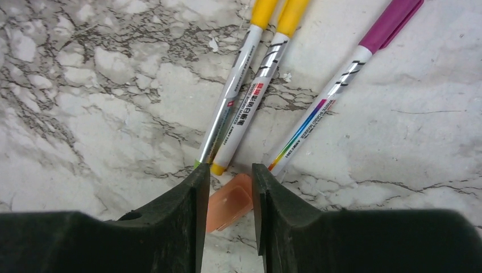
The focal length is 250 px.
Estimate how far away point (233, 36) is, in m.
0.165
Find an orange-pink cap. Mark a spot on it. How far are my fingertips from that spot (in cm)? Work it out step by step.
Where the fingertips would meet: at (231, 168), depth ≈ 14.9 cm
Orange-pink cap: at (230, 203), depth ≈ 15.6 cm
Ahead = object depth - fingertip depth = 15.6 - 14.9 = 0.7 cm
Right of the fingertips ≈ -0.1 cm
Down from the fingertips ≈ 2.3 cm
Distance = sqrt(ahead^2 + right^2 + down^2) = sqrt(0.7^2 + (-0.1)^2 + 2.3^2) = 2.4 cm
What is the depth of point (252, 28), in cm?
15.3
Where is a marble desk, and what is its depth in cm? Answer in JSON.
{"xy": [85, 85], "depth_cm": 19.8}
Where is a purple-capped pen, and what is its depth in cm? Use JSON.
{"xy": [332, 94], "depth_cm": 14.9}
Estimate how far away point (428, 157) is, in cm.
14.4
